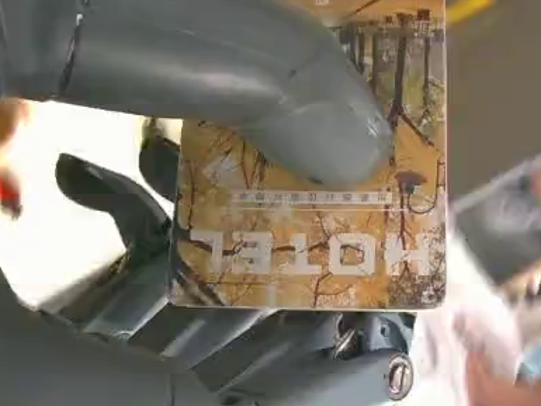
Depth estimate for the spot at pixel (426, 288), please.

11.8 centimetres

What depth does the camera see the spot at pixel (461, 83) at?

37.1 centimetres

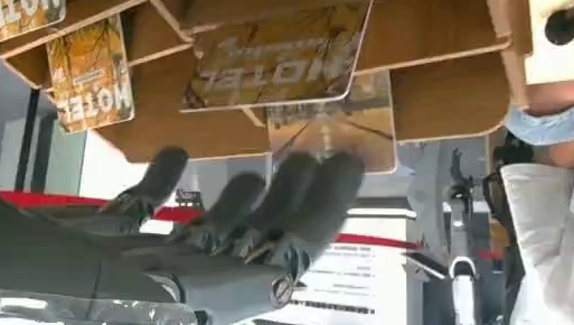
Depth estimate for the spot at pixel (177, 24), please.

16.9 centimetres

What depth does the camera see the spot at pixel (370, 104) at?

18.0 centimetres

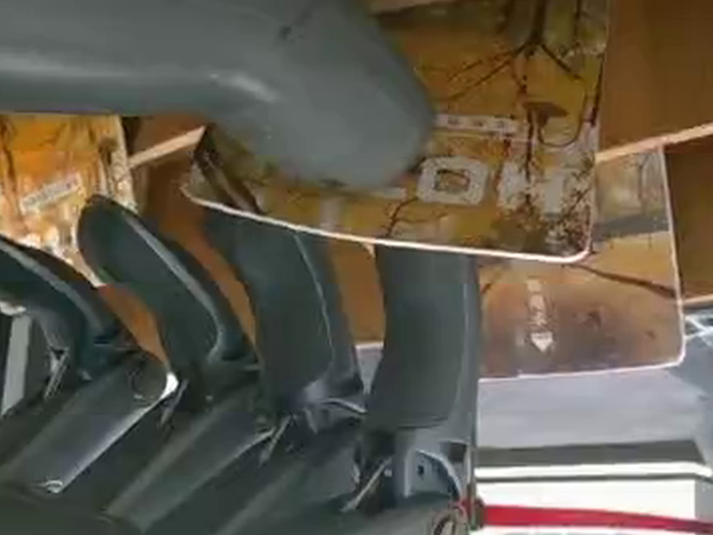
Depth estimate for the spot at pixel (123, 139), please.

19.1 centimetres

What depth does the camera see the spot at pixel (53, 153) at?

20.1 centimetres

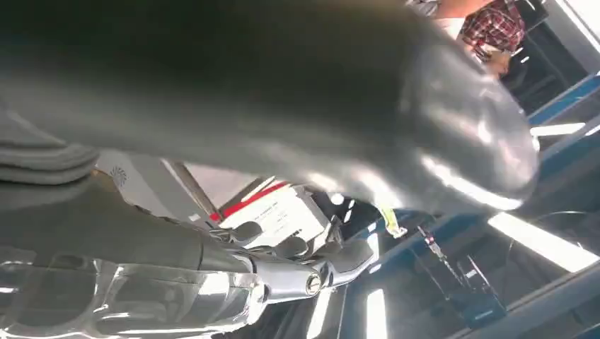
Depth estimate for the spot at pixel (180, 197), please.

140.7 centimetres

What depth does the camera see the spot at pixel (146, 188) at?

131.3 centimetres

